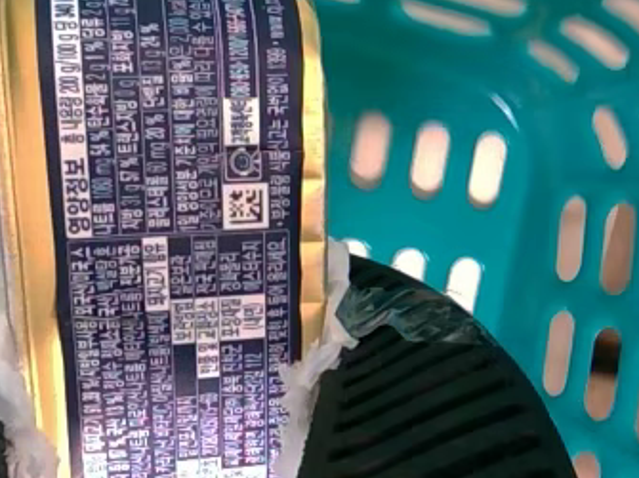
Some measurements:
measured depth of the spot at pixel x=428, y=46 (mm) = 206
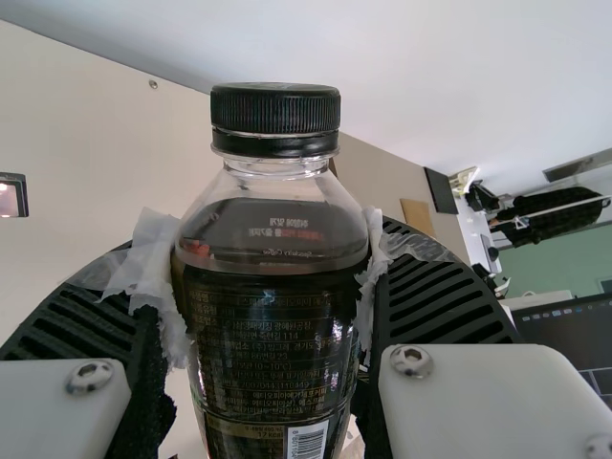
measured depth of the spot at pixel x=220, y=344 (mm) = 98
